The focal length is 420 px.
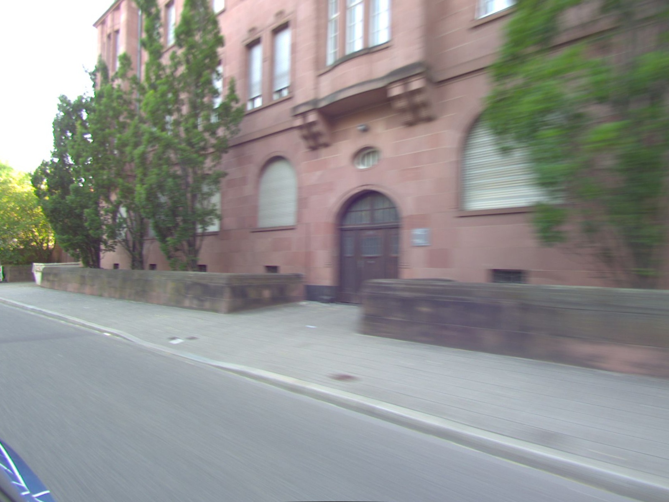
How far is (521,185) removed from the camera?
359 inches

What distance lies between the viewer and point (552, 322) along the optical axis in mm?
5672

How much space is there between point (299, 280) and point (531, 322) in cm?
800

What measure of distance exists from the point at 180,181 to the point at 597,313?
11.2 m

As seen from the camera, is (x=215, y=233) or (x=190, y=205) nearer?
(x=190, y=205)

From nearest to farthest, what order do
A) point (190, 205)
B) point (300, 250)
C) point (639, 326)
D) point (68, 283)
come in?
1. point (639, 326)
2. point (300, 250)
3. point (190, 205)
4. point (68, 283)

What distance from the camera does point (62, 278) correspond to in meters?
20.2

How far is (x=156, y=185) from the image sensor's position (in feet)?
40.5

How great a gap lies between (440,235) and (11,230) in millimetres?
29141

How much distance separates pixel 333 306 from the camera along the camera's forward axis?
11.8 metres

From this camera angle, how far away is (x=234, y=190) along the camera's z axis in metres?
16.0

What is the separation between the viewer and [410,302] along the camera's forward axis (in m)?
7.21

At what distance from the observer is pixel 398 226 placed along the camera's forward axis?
11305mm

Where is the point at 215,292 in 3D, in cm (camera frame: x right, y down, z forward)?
(-321, 107, 1124)

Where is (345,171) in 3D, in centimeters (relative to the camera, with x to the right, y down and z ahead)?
(32, -228, 1225)

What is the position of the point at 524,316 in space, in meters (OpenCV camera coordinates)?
(2.71, 0.90, 5.92)

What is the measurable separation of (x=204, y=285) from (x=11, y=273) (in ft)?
79.4

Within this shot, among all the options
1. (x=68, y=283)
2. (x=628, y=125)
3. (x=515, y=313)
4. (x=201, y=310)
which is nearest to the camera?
(x=628, y=125)

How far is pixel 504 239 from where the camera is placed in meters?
9.06

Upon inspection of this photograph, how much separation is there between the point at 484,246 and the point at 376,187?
347 cm

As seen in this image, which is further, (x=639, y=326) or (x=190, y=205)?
(x=190, y=205)

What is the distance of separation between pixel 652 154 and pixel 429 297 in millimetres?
3530

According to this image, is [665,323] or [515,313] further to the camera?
[515,313]
